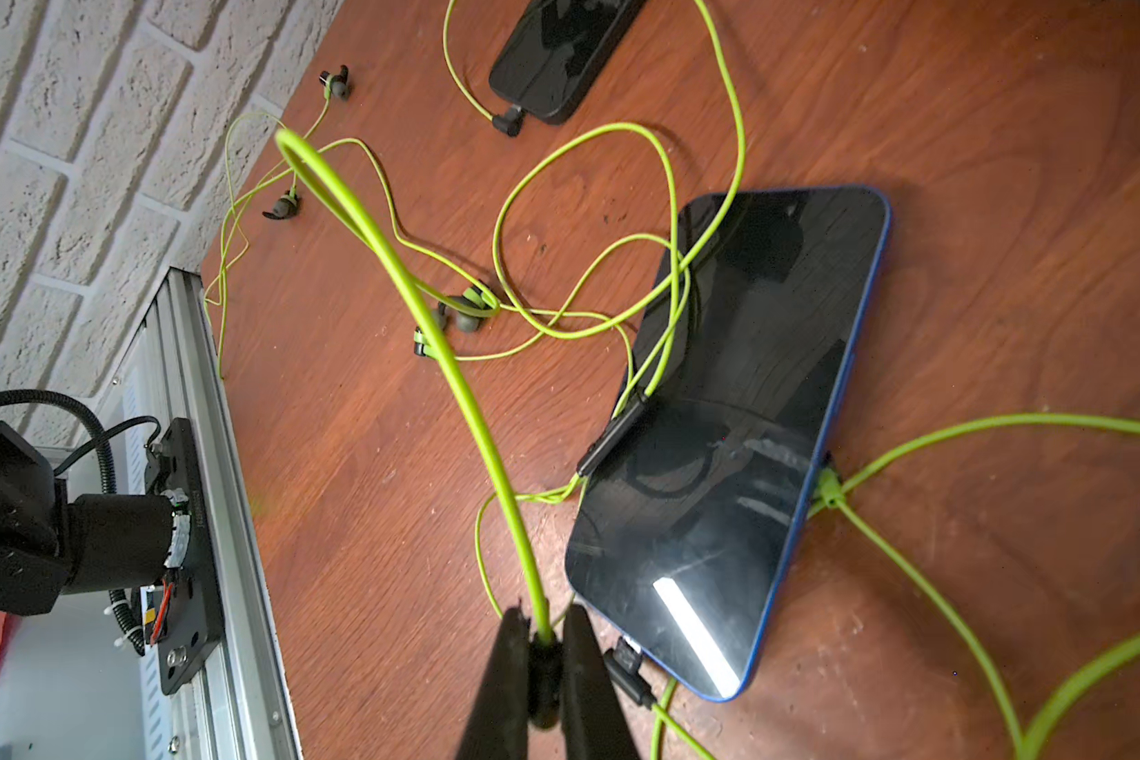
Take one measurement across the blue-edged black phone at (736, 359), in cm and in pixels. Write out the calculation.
Physical size ≈ 14.3 cm
Edge pixels: (639, 648), (794, 189)
Size in pixels = sqrt((794 - 639)^2 + (648 - 189)^2) = 484 px
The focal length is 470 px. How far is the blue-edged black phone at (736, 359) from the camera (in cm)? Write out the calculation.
Distance from the camera = focal length * physical size / size in pixels = 470 * 14.3 / 484 = 13.9 cm
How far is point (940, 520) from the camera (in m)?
0.121
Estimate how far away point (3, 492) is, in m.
0.262
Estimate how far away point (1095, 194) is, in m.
0.117
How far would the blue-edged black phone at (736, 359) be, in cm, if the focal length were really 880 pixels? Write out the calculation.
Distance from the camera = focal length * physical size / size in pixels = 880 * 14.3 / 484 = 26.0 cm
